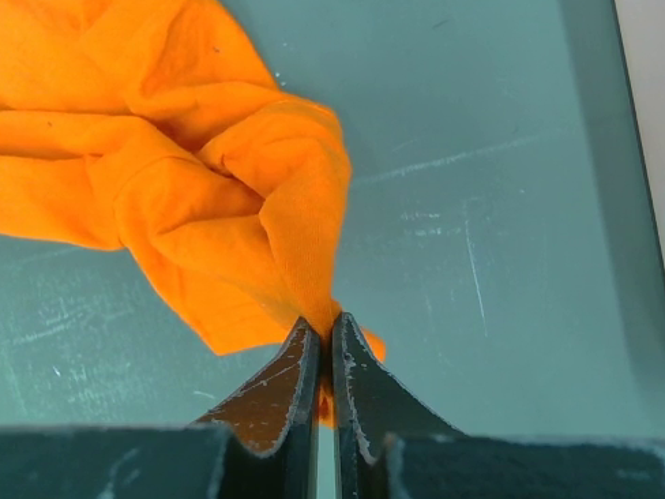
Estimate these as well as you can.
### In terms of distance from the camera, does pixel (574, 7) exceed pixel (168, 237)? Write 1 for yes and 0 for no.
1

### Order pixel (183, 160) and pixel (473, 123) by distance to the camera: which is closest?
pixel (183, 160)

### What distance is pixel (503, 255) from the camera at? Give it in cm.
27.4

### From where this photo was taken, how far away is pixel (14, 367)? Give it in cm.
28.1

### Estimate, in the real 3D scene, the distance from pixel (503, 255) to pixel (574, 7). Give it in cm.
12.9

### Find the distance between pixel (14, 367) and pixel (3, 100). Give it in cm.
13.7

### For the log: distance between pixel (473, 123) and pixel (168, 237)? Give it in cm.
15.8

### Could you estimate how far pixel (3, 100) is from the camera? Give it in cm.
26.0

